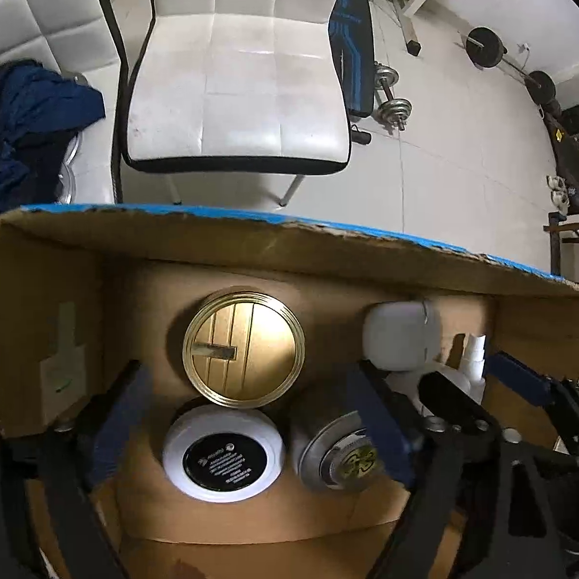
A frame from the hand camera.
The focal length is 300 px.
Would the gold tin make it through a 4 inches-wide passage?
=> yes
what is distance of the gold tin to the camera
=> 5.6 inches
